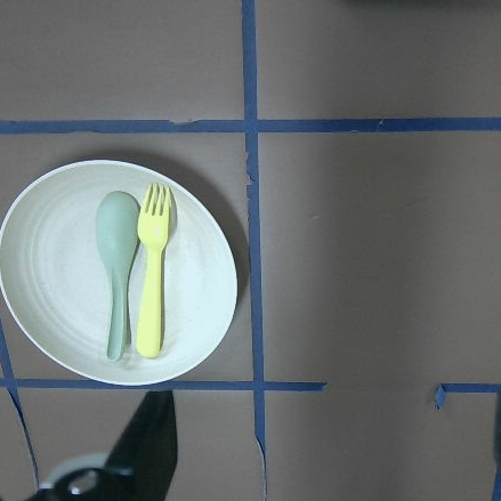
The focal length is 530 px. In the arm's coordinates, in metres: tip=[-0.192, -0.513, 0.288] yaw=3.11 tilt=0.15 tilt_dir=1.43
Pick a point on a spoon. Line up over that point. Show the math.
Spoon: pixel (118, 211)
Going straight down, the gripper lands at: (323, 194)
Error right in the picture ≈ -0.167 m
Error up in the picture ≈ -0.010 m
Picture right, in the arm's axes = (cos(yaw), sin(yaw)) = (cos(3.11), sin(3.11)) = (-1.000, 0.032)
Picture up, in the arm's axes = (-sin(yaw), cos(yaw)) = (-0.032, -1.000)
Move = error right × picture right + error up × picture up = -0.167 × (-1.000, 0.032) + (-0.010) × (-0.032, -1.000) = (0.167, 0.005) m
Goal = tip + move = (-0.192, -0.513) + (0.167, 0.005) = (-0.025, -0.508) m
Distance to move = √(0.167² + 0.005²) = 0.167 m
Lined up to begin with (within 0.02 m)? 0.167 ≥ 0.02, so no
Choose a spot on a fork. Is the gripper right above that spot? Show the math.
Fork: pixel (153, 223)
Going straight down, the gripper lands at: (323, 194)
Error right in the picture ≈ -0.136 m
Error up in the picture ≈ -0.017 m
Picture right, in the arm's axes = (cos(yaw), sin(yaw)) = (cos(3.11), sin(3.11)) = (-1.000, 0.032)
Picture up, in the arm's axes = (-sin(yaw), cos(yaw)) = (-0.032, -1.000)
Move = error right × picture right + error up × picture up = -0.136 × (-1.000, 0.032) + (-0.017) × (-0.032, -1.000) = (0.137, 0.013) m
Goal = tip + move = (-0.192, -0.513) + (0.137, 0.013) = (-0.055, -0.500) m
Distance to move = √(0.137² + 0.013²) = 0.138 m
Lined up (within 0.02 m)? 0.138 ≥ 0.02, so no
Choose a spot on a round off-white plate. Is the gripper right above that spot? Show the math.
Round off-white plate: pixel (54, 284)
Going straight down, the gripper lands at: (323, 194)
Error right in the picture ≈ -0.235 m
Error up in the picture ≈ -0.075 m
Picture right, in the arm's axes = (cos(yaw), sin(yaw)) = (cos(3.11), sin(3.11)) = (-1.000, 0.032)
Picture up, in the arm's axes = (-sin(yaw), cos(yaw)) = (-0.032, -1.000)
Move = error right × picture right + error up × picture up = -0.235 × (-1.000, 0.032) + (-0.075) × (-0.032, -1.000) = (0.237, 0.067) m
Goal = tip + move = (-0.192, -0.513) + (0.237, 0.067) = (0.045, -0.446) m
Distance to move = √(0.237² + 0.067²) = 0.246 m
Lined up (within 0.02 m)? 0.246 ≥ 0.02, so no
